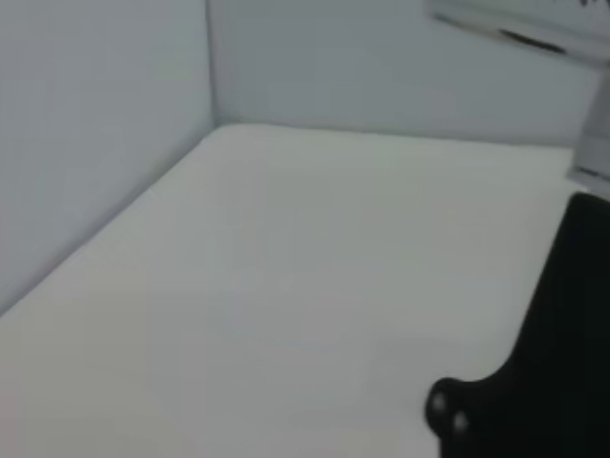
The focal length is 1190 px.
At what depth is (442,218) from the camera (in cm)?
79.1

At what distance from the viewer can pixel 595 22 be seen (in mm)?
303

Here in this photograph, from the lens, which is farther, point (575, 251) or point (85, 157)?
point (85, 157)

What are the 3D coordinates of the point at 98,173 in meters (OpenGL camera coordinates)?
(-0.135, 0.037, -0.781)

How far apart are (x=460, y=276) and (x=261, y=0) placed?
1.016ft

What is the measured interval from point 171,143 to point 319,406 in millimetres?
344

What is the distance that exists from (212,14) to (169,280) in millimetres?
287

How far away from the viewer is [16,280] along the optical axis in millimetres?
700

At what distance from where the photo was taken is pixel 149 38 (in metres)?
0.833

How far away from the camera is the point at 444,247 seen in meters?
0.751

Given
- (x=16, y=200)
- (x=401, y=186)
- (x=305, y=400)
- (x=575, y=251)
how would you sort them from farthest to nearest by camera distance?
(x=401, y=186)
(x=16, y=200)
(x=305, y=400)
(x=575, y=251)

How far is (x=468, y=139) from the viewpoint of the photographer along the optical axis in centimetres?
91.5

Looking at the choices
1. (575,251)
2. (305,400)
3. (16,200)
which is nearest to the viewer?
(575,251)

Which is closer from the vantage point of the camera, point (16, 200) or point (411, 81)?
point (16, 200)

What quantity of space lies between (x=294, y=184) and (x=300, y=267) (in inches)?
5.09

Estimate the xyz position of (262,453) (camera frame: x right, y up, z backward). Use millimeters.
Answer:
(-20, -105, -562)

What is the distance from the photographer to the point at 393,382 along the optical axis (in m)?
0.613

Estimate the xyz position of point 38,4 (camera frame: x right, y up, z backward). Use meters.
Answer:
(-0.154, 0.130, -0.689)

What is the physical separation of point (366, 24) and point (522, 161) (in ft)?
0.513

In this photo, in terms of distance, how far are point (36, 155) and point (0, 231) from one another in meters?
0.054

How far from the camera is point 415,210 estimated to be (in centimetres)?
80.5

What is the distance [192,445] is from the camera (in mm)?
570

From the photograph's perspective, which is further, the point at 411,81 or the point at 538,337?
the point at 411,81
